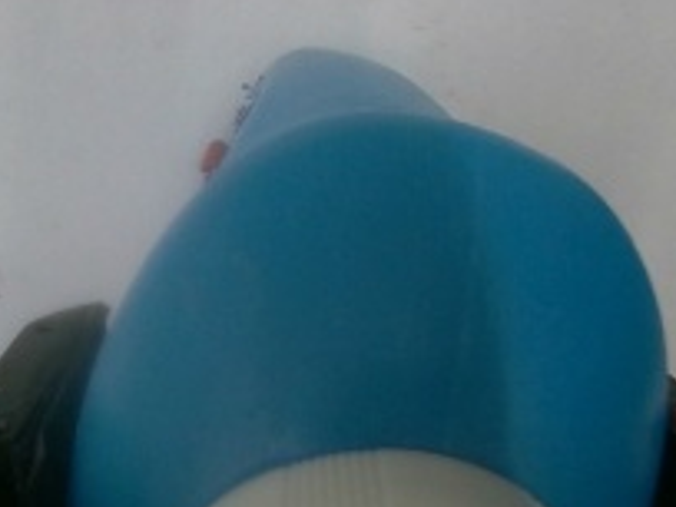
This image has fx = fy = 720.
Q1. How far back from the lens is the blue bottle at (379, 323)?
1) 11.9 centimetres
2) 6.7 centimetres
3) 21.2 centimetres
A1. 2) 6.7 centimetres

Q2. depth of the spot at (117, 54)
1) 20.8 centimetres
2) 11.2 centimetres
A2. 1) 20.8 centimetres

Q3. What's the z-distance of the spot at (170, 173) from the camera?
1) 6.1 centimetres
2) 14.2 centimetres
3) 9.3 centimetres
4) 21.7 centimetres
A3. 4) 21.7 centimetres

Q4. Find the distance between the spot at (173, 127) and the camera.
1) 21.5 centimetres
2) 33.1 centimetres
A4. 1) 21.5 centimetres

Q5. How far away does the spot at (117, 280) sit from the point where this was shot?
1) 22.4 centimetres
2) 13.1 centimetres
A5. 1) 22.4 centimetres

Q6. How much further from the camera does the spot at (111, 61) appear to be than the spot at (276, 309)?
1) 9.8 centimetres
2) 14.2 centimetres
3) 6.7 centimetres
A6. 2) 14.2 centimetres

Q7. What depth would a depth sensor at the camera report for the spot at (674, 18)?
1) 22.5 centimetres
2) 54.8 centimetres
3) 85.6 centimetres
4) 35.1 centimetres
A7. 1) 22.5 centimetres

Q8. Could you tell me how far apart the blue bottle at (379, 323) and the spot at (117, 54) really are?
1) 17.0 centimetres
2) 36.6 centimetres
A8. 1) 17.0 centimetres

